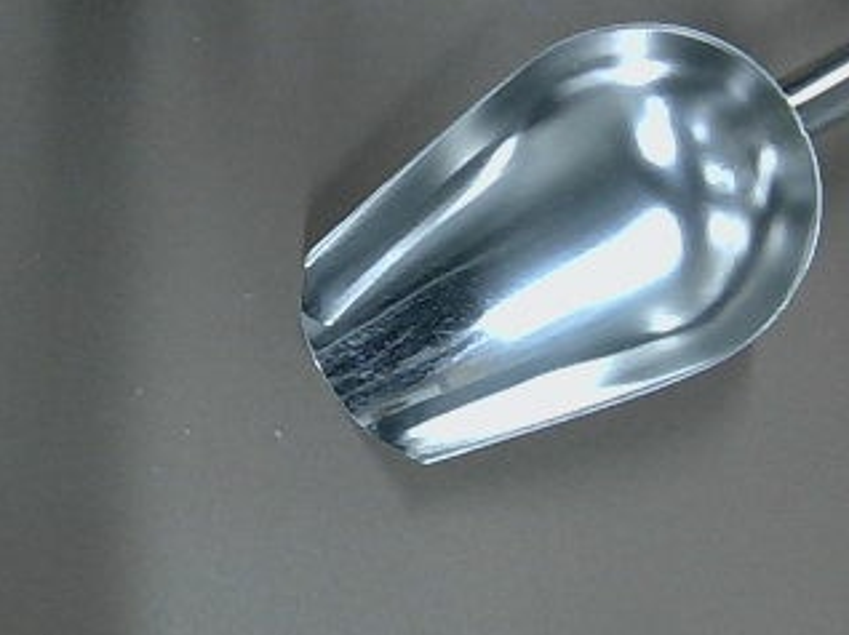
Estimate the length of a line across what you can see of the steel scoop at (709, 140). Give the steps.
Actual size ≈ 8.4 cm
Edges: (624, 27), (807, 270)
Size in the image = sqrt((807 - 624)^2 + (270 - 27)^2) = 304 px
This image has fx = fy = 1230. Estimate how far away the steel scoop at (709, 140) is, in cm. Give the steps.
Depth = focal length * actual size / size in the image = 1230 * 8.4 / 304 = 34.0 cm
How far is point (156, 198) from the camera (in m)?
0.37
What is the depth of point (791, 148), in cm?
33.2
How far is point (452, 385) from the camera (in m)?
0.36
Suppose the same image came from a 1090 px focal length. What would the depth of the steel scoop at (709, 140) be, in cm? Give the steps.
Depth = focal length * actual size / size in the image = 1090 * 8.4 / 304 = 30.1 cm
